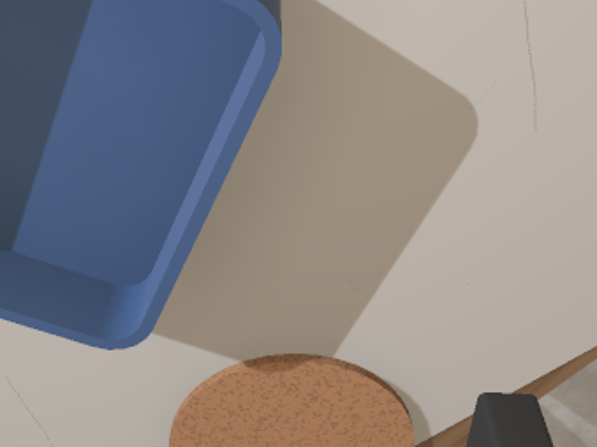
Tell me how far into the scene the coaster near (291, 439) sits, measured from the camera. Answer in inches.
11.9

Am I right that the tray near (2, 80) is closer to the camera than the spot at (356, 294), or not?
Yes

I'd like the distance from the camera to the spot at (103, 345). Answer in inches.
9.4

